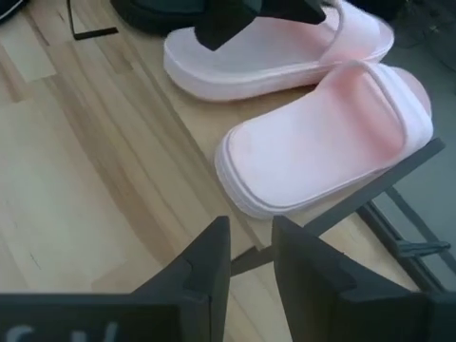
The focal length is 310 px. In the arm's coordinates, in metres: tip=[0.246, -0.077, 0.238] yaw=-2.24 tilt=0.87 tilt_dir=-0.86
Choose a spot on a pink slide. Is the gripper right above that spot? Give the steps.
Pink slide: pixel (328, 141)
Spot straight below the gripper: (183, 301)
Error right in the picture ≈ 0.095 m
Error up in the picture ≈ 0.109 m
Picture right, in the arm's axes = (cos(yaw), sin(yaw)) = (cos(-2.24), sin(-2.24)) = (-0.620, -0.784)
Picture up, in the arm's axes = (-sin(yaw), cos(yaw)) = (0.784, -0.620)
Move = error right * picture right + error up * picture up = 0.095 * (-0.620, -0.784) + 0.109 * (0.784, -0.620) = (0.027, -0.142) m
New position = tip + move = (0.246, -0.077) + (0.027, -0.142) = (0.273, -0.219) m
Length of the move = sqrt(0.027^2 + (-0.142)^2) = 0.145 m
Lined up (within 0.02 m)? 0.145 >= 0.02, so no
